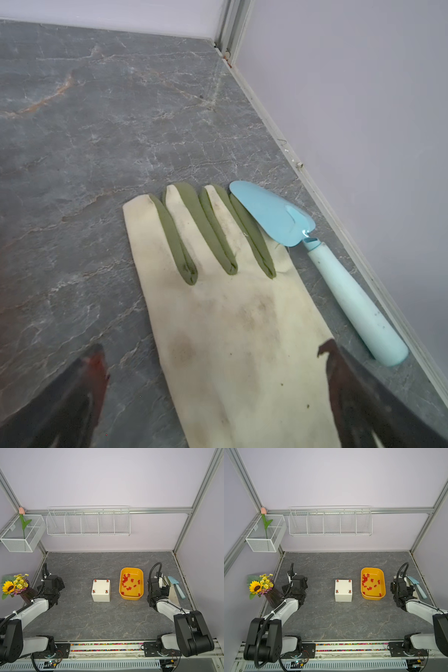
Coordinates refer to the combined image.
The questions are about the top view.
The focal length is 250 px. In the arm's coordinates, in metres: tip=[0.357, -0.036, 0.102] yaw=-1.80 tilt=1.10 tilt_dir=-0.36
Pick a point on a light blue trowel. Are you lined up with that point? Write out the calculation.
Light blue trowel: at (338, 279)
Where the gripper would land if it went straight down: (183, 380)
Gap right in the image ≈ 0.128 m
Gap up in the image ≈ 0.073 m
Image right, in the arm's axes = (cos(yaw), sin(yaw)) = (cos(-1.80), sin(-1.80)) = (-0.227, -0.974)
Image up, in the arm's axes = (-sin(yaw), cos(yaw)) = (0.974, -0.227)
Move = gap right * image right + gap up * image up = 0.128 * (-0.227, -0.974) + 0.073 * (0.974, -0.227) = (0.042, -0.141) m
New position = tip + move = (0.357, -0.036) + (0.042, -0.141) = (0.399, -0.177) m
Distance to move = sqrt(0.042^2 + (-0.141)^2) = 0.147 m
Lined up (within 0.02 m)? 0.147 >= 0.02, so no
